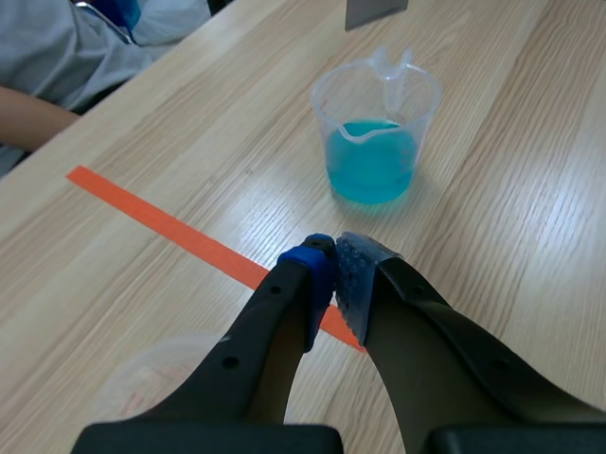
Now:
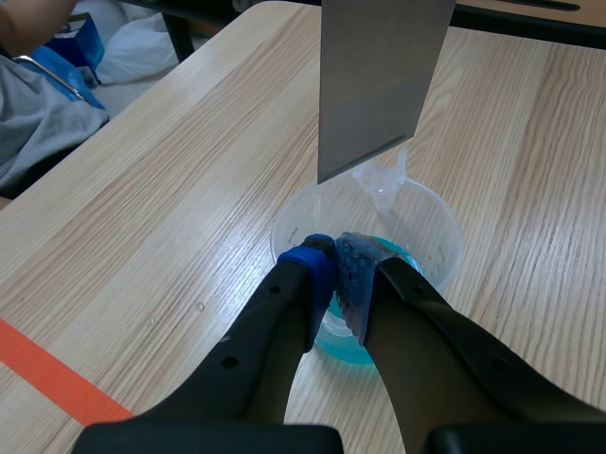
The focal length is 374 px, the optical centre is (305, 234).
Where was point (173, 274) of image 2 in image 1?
[229, 151]
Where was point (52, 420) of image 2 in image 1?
[146, 235]
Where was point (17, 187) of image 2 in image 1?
[85, 108]
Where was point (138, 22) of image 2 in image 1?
out of view
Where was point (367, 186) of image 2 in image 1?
[380, 74]
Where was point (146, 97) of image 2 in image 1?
[201, 30]
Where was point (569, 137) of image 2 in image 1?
[552, 66]
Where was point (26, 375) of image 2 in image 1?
[125, 210]
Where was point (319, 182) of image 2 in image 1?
[346, 30]
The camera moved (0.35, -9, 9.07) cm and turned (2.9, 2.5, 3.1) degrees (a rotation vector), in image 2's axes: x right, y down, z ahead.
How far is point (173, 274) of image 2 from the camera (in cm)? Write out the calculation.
In image 1: (229, 151)
Lens distortion: small
Corrected for the turn = (229, 151) rotated by (-2.9, -2.5, -3.1) degrees = (209, 175)
Parallax in y = 175 - 274 = -99 px
Pixels from centre = 175 - 234 = -59 px
Depth = (focal length * move down - pixels from centre * move ahead) / parallax = (374 * (-9) - (-59) * 9.07) / (-99) = (-3366 - (-535.13)) / (-99) = -2830.87 / (-99) = 28.6 cm
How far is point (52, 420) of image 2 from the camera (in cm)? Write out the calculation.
In image 1: (146, 235)
Lens distortion: small
Corrected for the turn = (146, 235) rotated by (-2.9, -2.5, -3.1) degrees = (127, 263)
Parallax in y = 263 - 420 = -157 px
Pixels from centre = 263 - 234 = 29 px
Depth = (focal length * move down - pixels from centre * move ahead) / parallax = (374 * (-9) - 29 * 9.07) / (-157) = (-3366 - 263.03) / (-157) = -3629.03 / (-157) = 23.1 cm
